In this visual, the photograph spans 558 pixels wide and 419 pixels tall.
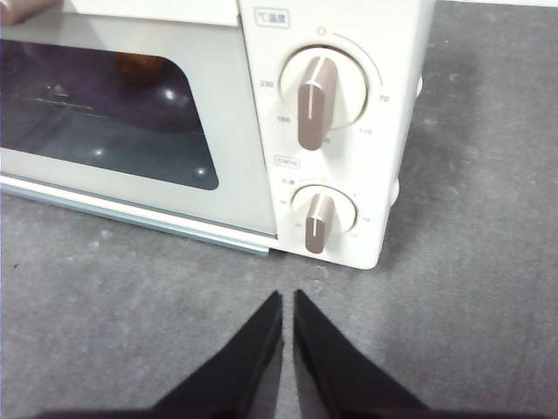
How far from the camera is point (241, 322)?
0.258 metres

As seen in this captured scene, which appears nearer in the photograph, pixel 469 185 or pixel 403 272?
pixel 403 272

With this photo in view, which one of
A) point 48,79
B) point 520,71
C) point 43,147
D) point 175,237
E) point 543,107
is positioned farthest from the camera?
point 520,71

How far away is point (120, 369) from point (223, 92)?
0.181m

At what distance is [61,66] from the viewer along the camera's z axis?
20.1 centimetres

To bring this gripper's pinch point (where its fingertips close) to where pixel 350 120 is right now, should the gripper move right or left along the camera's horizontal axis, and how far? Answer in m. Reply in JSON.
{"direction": "right", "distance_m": 0.025}

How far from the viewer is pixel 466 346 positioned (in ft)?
0.777

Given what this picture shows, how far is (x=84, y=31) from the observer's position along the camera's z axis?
0.177 meters

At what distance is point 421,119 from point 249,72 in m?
0.264

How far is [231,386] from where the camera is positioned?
72 mm

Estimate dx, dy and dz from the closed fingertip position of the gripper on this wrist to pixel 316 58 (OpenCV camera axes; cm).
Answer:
(1.0, -8.5, 2.1)

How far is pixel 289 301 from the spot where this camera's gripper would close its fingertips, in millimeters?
146

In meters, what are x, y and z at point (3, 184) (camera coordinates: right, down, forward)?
(-0.232, -0.019, 0.324)

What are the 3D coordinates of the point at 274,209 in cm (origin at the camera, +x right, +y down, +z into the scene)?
(-0.7, 0.0, 22.7)

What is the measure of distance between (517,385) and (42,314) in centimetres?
30.3

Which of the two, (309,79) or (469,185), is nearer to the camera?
(309,79)

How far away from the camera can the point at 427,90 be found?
1.353 feet

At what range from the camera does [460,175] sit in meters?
0.328

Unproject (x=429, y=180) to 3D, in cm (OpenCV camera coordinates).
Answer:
(11.9, -2.3, 32.8)

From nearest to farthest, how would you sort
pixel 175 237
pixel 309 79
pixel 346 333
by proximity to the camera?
pixel 309 79 < pixel 346 333 < pixel 175 237

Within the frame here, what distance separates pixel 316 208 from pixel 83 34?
0.133m

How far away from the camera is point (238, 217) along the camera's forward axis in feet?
0.831

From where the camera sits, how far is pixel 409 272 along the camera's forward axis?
27.2 centimetres

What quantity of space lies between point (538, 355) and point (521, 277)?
0.175 ft

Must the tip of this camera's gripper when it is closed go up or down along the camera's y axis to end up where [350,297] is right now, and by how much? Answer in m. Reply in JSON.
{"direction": "down", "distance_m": 0.030}

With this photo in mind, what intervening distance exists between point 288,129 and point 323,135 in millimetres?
28

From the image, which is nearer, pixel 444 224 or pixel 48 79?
pixel 48 79
